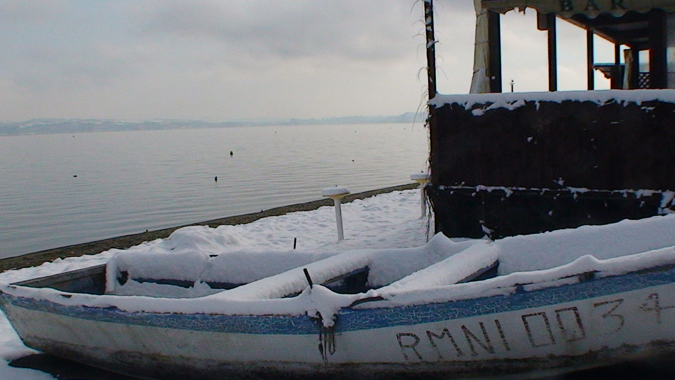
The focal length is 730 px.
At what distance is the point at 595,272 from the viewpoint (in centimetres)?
441

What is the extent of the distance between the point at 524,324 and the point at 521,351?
9.9 inches

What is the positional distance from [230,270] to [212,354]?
1.86 metres

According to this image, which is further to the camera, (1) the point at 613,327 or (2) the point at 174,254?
(2) the point at 174,254

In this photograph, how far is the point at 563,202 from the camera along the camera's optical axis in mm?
9463

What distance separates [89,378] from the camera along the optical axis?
642cm

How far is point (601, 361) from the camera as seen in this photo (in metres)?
4.77

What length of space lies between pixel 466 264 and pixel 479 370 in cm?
121

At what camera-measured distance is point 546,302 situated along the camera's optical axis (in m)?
4.52

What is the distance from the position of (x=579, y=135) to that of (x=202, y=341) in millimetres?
5834

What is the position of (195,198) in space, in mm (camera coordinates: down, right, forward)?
(360, -6025, 31126)

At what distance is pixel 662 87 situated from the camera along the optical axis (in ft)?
36.1

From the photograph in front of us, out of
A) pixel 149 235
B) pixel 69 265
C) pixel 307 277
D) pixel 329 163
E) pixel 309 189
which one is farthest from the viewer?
pixel 329 163

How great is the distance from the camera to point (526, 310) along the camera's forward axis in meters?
4.57

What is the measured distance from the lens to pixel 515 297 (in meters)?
4.57

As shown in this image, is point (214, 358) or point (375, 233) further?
point (375, 233)

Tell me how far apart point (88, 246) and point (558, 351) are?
10.7 m

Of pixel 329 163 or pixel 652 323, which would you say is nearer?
pixel 652 323

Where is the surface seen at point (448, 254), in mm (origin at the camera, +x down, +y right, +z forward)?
(590, 1020, 6602)

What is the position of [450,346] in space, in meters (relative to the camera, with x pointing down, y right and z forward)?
(1.05, 0.76, 4.82)

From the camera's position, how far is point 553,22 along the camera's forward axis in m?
11.8

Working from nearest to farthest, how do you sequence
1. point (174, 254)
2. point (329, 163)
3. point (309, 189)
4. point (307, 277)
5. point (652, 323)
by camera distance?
point (652, 323) → point (307, 277) → point (174, 254) → point (309, 189) → point (329, 163)

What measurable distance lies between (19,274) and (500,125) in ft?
24.4
